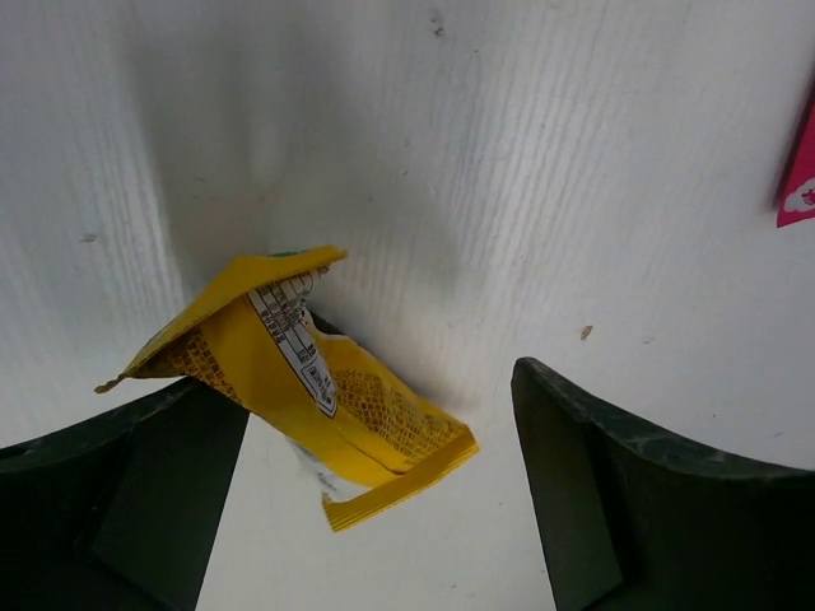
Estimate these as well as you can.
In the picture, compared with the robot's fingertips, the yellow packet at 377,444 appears lower.
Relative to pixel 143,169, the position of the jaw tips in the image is lower.
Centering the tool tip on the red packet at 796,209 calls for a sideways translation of 13.7 cm right.
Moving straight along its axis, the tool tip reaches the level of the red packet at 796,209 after 4.9 cm.
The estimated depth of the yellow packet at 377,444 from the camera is 14.8 cm.
